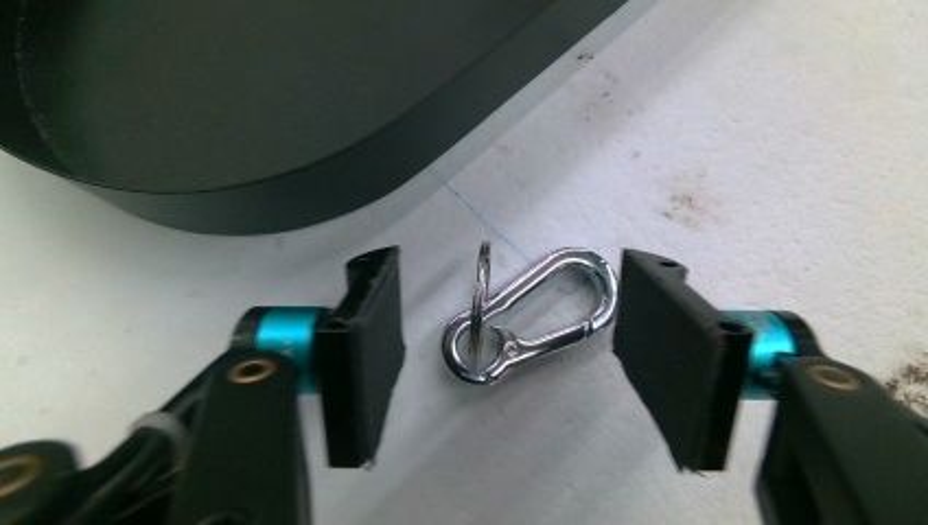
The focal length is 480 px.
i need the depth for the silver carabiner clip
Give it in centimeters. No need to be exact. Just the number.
12
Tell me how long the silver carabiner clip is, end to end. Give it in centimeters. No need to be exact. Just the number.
5
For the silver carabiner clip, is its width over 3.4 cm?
no
